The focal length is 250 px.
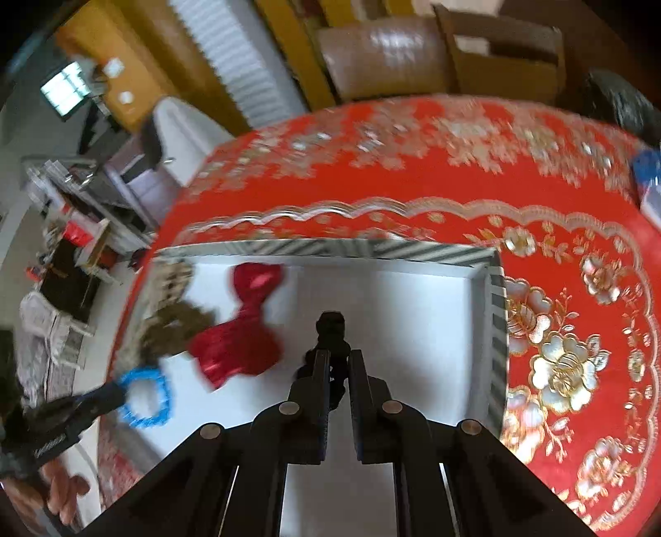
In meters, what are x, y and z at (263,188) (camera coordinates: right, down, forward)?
(-0.085, -0.128, 0.285)

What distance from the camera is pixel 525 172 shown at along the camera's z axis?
181 millimetres

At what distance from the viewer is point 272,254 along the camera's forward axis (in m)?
0.196

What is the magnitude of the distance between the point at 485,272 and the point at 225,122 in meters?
1.038

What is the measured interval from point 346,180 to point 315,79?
2.358 ft

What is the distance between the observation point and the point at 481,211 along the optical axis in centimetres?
18.0

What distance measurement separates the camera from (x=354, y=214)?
0.218 m

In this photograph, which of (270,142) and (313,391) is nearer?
(313,391)

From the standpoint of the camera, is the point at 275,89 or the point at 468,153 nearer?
the point at 468,153

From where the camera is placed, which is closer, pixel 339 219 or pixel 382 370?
pixel 382 370

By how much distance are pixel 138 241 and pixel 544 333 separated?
262.7 cm

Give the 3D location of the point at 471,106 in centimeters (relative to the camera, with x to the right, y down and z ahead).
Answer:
(19.9, -26.8, 25.1)

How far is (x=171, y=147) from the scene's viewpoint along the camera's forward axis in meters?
0.558

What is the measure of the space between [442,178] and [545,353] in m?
0.175

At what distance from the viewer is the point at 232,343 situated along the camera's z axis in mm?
171

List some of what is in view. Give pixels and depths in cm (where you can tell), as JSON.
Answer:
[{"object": "brown scrunchie", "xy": [178, 331], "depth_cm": 19.7}, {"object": "tray", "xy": [498, 326], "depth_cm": 11.4}, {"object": "black bead bracelet", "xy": [331, 331]}]

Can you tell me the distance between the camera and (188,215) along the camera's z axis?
1.082 ft

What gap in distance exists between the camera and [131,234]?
5.311ft
